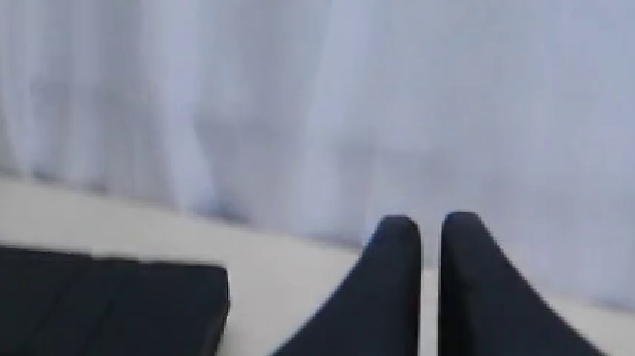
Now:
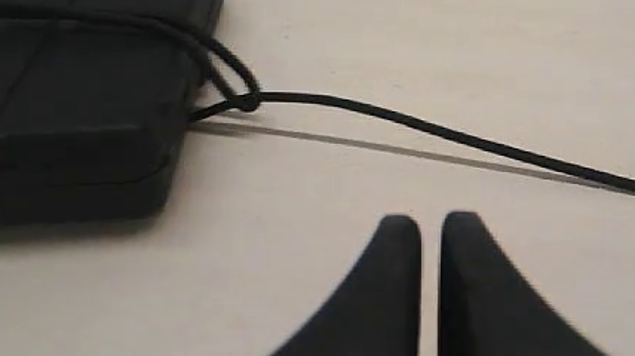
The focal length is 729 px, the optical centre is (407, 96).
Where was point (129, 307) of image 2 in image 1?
out of view
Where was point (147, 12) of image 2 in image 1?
out of view
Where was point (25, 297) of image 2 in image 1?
out of view
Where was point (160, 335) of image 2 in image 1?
out of view
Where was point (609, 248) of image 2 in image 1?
out of view
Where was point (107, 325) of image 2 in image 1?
out of view
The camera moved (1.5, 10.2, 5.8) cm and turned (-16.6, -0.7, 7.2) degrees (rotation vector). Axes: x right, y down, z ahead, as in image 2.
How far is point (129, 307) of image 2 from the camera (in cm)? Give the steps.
In image 1: out of view, so can't triangulate
Depth by eye ≈ 34.0 cm
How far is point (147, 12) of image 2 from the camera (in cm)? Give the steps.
In image 1: out of view, so can't triangulate
Depth by eye ≈ 44.6 cm
